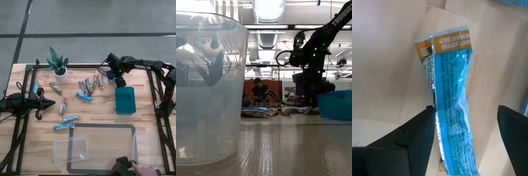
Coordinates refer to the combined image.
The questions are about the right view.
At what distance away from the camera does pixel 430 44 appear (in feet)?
0.374

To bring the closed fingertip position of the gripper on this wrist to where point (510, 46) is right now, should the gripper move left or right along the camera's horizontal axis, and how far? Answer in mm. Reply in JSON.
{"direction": "right", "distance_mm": 42}

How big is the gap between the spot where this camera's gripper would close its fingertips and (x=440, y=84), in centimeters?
2.9

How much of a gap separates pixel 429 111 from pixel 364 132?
0.073m

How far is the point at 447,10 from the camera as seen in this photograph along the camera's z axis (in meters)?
0.120

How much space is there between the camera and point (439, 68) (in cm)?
10.6

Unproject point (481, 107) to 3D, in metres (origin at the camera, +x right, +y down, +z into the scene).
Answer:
(0.040, 0.018, 0.149)

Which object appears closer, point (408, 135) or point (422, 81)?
point (408, 135)

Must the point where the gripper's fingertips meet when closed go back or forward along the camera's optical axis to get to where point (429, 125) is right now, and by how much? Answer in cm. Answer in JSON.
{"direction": "back", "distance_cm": 2.0}

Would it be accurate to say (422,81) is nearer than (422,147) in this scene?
No

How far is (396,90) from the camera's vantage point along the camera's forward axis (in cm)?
13.1

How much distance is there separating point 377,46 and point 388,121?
0.200 ft

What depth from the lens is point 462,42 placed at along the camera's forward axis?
105 millimetres

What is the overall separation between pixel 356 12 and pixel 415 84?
64mm

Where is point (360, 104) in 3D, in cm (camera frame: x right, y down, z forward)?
(-6.2, 1.3, 13.0)

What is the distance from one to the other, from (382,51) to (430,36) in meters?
0.039

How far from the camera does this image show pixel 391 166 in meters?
0.048

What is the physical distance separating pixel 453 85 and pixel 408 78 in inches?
1.63

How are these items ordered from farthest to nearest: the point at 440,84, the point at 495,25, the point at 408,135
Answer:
the point at 495,25 > the point at 440,84 > the point at 408,135

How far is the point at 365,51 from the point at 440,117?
7.3cm

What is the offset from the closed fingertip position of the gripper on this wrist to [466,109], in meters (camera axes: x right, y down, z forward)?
(0.000, -0.002, 0.014)

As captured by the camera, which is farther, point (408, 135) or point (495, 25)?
point (495, 25)

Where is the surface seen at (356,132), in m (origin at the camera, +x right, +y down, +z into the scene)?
(-0.068, 0.036, 0.136)

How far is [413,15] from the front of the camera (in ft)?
0.391

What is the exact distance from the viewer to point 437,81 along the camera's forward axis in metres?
0.108

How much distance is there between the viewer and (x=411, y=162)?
64 millimetres

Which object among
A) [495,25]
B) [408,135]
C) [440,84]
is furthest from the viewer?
[495,25]
